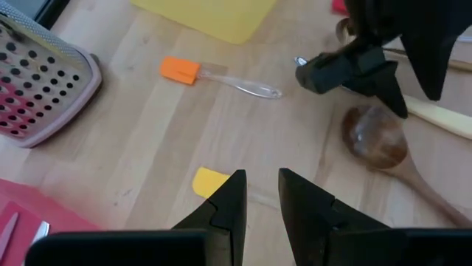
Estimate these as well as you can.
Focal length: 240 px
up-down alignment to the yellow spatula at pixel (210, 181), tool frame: Down by 82 millimeters
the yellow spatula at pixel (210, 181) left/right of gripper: Left
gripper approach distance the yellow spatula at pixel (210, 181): 135 millimeters
